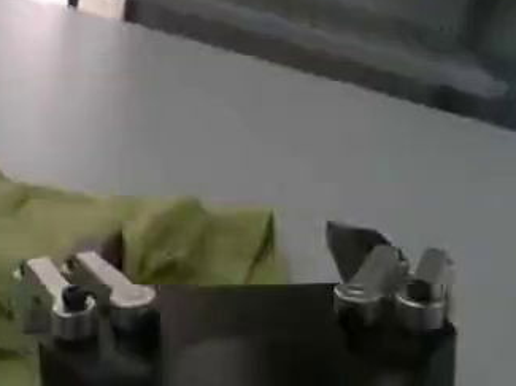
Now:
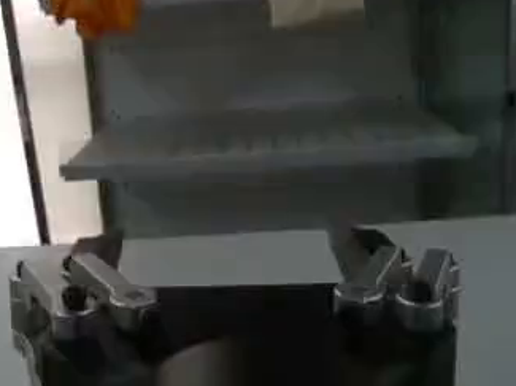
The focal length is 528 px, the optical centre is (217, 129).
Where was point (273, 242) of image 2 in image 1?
[317, 83]
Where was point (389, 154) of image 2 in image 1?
[420, 70]
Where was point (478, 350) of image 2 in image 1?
[496, 211]
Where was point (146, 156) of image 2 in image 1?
out of view
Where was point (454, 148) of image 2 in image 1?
[482, 86]
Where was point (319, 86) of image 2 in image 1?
out of view
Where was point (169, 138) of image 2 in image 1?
out of view
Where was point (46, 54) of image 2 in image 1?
out of view
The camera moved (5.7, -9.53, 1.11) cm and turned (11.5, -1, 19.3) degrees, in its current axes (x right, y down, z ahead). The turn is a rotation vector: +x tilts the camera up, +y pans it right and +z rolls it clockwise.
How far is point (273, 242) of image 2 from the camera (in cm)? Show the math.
In image 1: (317, 83)
Lens distortion: small
With the camera's turn undone = (317, 83) rotated by (-11.5, 1, -19.3) degrees = (323, 155)
Disparity in y = 155 - 242 = -87 px
Pixels from centre = 155 - 129 = 26 px
Depth = (focal length * move down - pixels from centre * move ahead) / disparity = (528 * (-9.53) - 26 * 1.11) / (-87) = (-5031.84 - 28.86) / (-87) = -5060.7 / (-87) = 58.2 cm
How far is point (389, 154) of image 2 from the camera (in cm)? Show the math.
In image 1: (420, 70)
Lens distortion: small
With the camera's turn undone = (420, 70) rotated by (-11.5, 1, -19.3) degrees = (414, 109)
Disparity in y = 109 - 154 = -45 px
Pixels from centre = 109 - 129 = -20 px
Depth = (focal length * move down - pixels from centre * move ahead) / disparity = (528 * (-9.53) - (-20) * 1.11) / (-45) = (-5031.84 - (-22.2)) / (-45) = -5009.64 / (-45) = 111.3 cm
